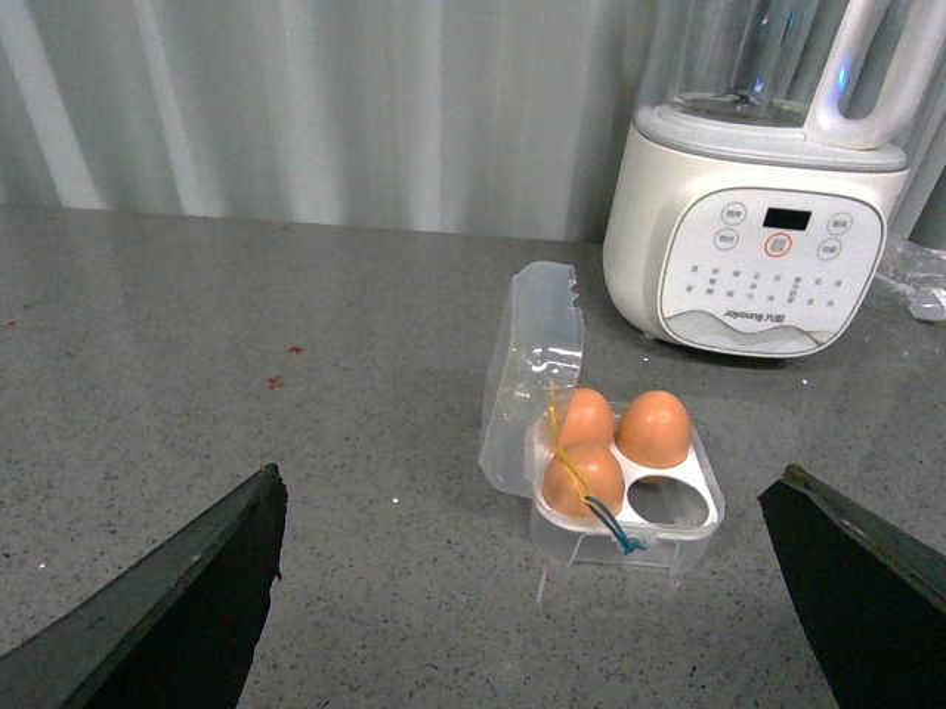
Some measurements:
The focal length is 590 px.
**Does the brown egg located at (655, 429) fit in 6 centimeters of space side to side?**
yes

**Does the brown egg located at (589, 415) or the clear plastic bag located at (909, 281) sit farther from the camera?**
Farther: the clear plastic bag

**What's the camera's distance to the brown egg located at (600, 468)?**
29.4 centimeters.

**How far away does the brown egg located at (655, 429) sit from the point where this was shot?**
The depth is 32.5 centimeters.

